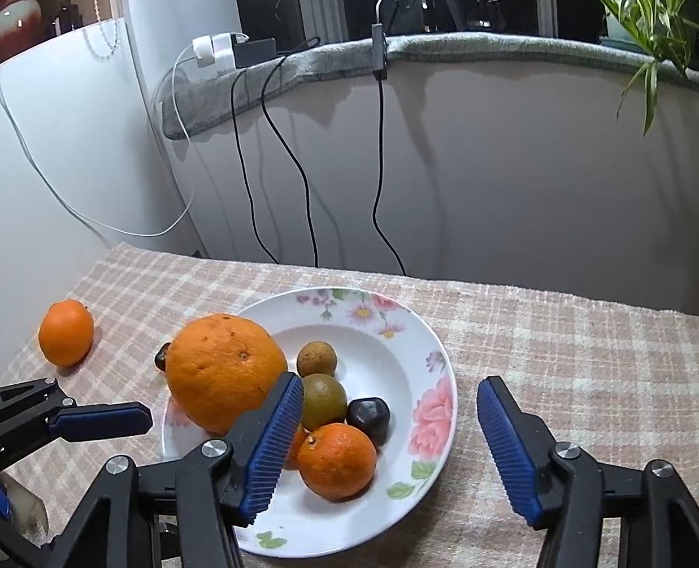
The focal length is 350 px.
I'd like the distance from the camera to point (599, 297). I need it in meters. around 0.400 meters
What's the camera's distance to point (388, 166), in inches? around 16.8 inches
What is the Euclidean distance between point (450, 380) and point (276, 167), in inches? around 17.0 inches
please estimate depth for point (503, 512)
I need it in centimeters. around 13.6 centimeters
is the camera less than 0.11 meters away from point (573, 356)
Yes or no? no
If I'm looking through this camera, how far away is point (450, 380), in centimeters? around 17.0 centimeters
